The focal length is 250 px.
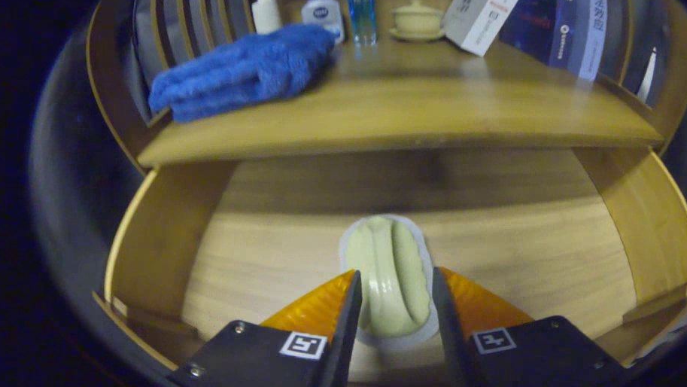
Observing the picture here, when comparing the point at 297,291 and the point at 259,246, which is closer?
the point at 297,291

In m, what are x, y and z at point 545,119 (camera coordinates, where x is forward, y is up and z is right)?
(0.121, 0.059, 0.137)

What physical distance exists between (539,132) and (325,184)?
8.82 inches

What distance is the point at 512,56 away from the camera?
0.221 metres

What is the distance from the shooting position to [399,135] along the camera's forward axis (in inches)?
5.27

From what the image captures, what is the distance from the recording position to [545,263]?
0.160 m

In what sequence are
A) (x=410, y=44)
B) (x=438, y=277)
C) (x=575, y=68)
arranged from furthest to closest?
(x=410, y=44) > (x=575, y=68) > (x=438, y=277)

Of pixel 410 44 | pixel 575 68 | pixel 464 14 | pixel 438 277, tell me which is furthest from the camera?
pixel 410 44

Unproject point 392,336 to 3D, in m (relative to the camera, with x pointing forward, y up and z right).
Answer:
(0.144, -0.117, 0.028)

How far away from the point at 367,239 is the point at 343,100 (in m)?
0.123

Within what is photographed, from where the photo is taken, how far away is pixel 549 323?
0.177ft

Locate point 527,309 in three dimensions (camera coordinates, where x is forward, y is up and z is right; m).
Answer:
(0.139, -0.116, 0.142)

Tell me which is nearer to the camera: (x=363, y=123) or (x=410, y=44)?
(x=363, y=123)

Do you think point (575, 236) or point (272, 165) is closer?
point (575, 236)

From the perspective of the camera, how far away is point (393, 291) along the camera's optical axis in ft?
0.497

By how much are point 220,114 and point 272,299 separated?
199 mm

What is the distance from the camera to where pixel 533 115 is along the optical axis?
125mm

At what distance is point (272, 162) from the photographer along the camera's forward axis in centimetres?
32.9

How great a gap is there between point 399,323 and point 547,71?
0.337 metres

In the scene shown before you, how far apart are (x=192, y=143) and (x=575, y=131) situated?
300mm

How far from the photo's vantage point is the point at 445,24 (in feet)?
0.886

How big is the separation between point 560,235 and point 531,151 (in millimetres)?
144

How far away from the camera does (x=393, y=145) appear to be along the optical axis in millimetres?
139
